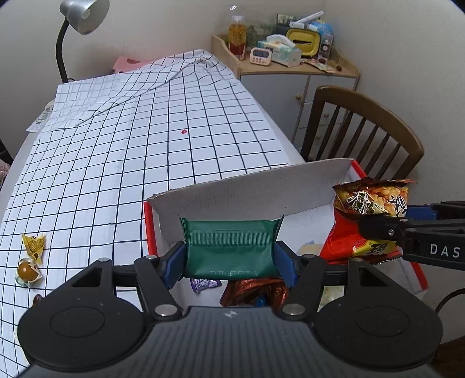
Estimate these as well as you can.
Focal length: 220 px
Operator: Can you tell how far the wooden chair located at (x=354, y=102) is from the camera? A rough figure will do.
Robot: approximately 62 centimetres
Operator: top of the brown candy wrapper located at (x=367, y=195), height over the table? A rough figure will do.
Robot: approximately 18 centimetres
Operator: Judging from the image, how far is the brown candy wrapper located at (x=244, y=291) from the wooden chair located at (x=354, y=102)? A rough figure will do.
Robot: approximately 72 centimetres
